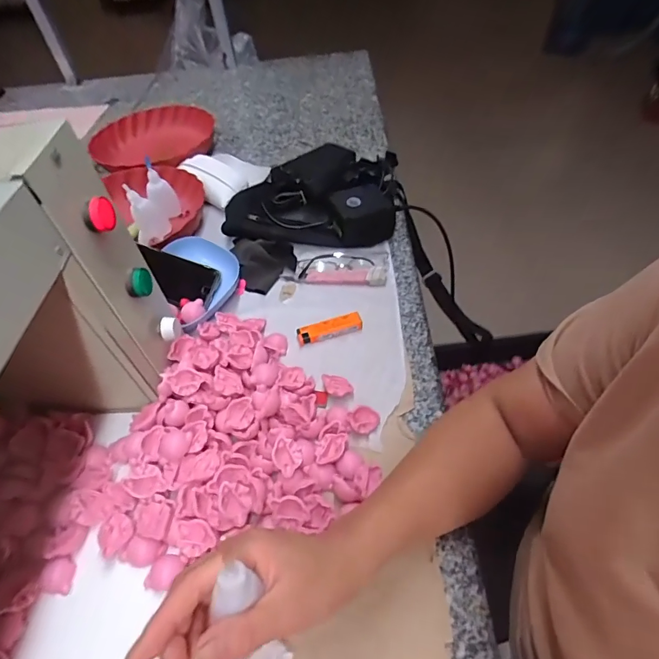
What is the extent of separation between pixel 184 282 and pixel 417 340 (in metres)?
0.327

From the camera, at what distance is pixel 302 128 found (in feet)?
2.979

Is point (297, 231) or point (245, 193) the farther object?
point (245, 193)

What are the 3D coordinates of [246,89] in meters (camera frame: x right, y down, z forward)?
(-0.211, -0.610, 1.079)

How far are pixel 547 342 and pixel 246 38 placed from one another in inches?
53.94

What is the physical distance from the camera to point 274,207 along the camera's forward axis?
68.9cm

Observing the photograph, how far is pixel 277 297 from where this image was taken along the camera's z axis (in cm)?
58.3

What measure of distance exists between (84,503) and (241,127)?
831mm

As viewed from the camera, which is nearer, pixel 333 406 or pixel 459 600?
pixel 459 600

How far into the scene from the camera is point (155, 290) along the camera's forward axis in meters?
0.465

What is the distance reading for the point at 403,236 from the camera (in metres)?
0.641

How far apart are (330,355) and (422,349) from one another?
0.360 ft

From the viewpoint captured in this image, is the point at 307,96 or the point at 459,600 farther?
the point at 307,96

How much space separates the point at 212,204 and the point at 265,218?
150 mm

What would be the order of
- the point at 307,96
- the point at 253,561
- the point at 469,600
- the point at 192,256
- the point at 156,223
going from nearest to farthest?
the point at 253,561 < the point at 469,600 < the point at 192,256 < the point at 156,223 < the point at 307,96

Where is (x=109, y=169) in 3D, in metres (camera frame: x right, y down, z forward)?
(-0.410, -0.298, 0.790)

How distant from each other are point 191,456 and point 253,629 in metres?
0.208

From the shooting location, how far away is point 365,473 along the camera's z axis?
1.316ft

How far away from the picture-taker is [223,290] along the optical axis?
57.5 cm

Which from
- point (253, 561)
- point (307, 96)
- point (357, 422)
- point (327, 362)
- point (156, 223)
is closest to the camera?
point (253, 561)

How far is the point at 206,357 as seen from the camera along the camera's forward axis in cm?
48.5

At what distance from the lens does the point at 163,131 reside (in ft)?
3.041

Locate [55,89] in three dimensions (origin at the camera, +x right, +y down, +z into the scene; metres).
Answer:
(-0.794, -0.695, 1.231)
